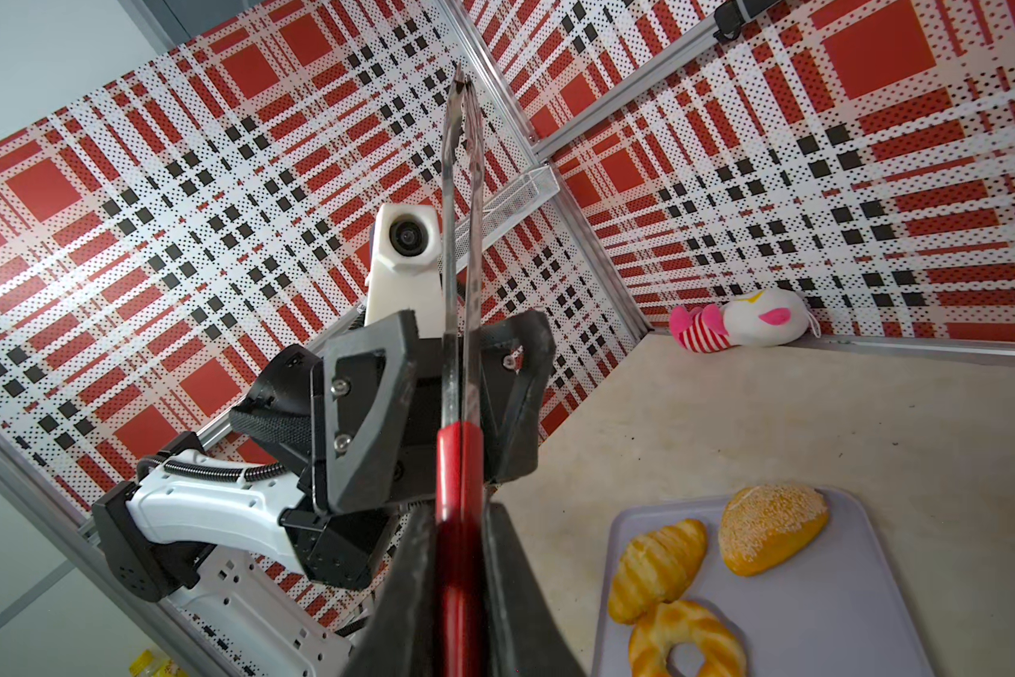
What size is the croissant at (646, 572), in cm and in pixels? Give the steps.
True span ≈ 12.2 cm
Edges: (610, 592), (707, 540)
Span in pixels = sqrt((707 - 610)^2 + (592 - 540)^2) = 110 px
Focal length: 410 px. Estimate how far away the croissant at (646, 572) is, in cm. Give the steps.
Distance = focal length * true span / span in pixels = 410 * 12.2 / 110 = 45.5 cm
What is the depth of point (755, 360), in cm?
65.3
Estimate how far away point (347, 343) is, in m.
0.16
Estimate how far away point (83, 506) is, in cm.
64.1
